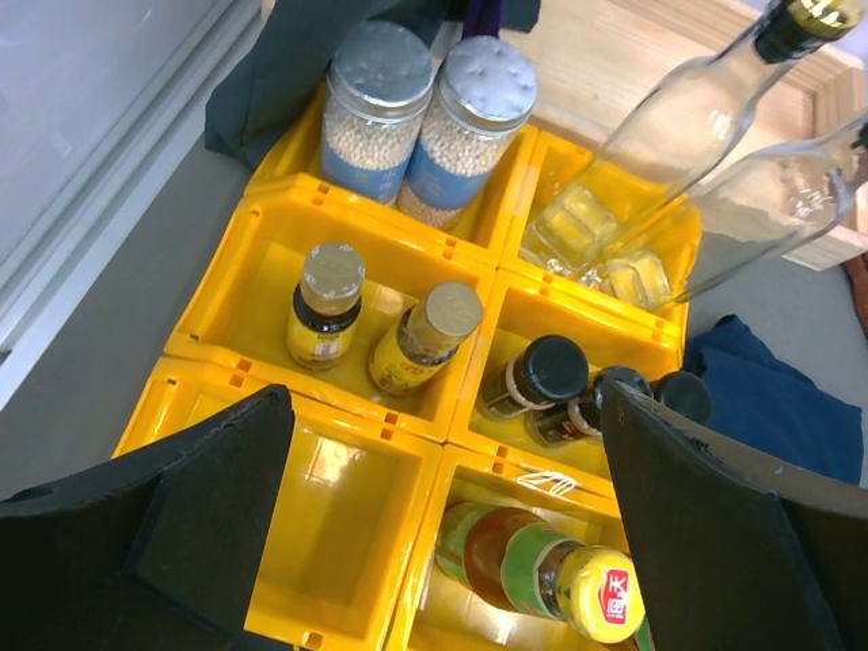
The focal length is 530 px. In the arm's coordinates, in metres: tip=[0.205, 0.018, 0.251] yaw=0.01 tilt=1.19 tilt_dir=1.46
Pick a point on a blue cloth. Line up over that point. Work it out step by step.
Blue cloth: at (769, 407)
Where the gripper would land: (363, 446)
Error right in the image ≈ 0.338 m
Error up in the image ≈ 0.041 m
Image right, in the arm's axes = (cos(yaw), sin(yaw)) = (cos(0.01), sin(0.01)) = (1.000, 0.010)
Image up, in the arm's axes = (-sin(yaw), cos(yaw)) = (-0.010, 1.000)
Move = error right × image right + error up × image up = 0.338 × (1.000, 0.010) + 0.041 × (-0.010, 1.000) = (0.338, 0.044) m
New position = tip + move = (0.205, 0.018) + (0.338, 0.044) = (0.543, 0.062) m
Distance to move = √(0.338² + 0.044²) = 0.341 m
Lined up already (within 0.02 m)? 0.341 ≥ 0.02, so no
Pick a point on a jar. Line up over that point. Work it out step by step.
Jar: at (381, 71)
Where the gripper would land: (363, 446)
Error right in the image ≈ -0.010 m, ignoring height (the point only appears right of the landing spot because of the viewpoint)
Error up in the image ≈ 0.185 m
Image right, in the arm's axes = (cos(yaw), sin(yaw)) = (cos(0.01), sin(0.01)) = (1.000, 0.010)
Image up, in the arm's axes = (-sin(yaw), cos(yaw)) = (-0.010, 1.000)
Move = error right × image right + error up × image up = -0.010 × (1.000, 0.010) + 0.185 × (-0.010, 1.000) = (-0.012, 0.185) m
New position = tip + move = (0.205, 0.018) + (-0.012, 0.185) = (0.193, 0.203) m
Distance to move = √((-0.012)² + 0.185²) = 0.185 m
Lined up already (within 0.02 m)? 0.185 ≥ 0.02, so no
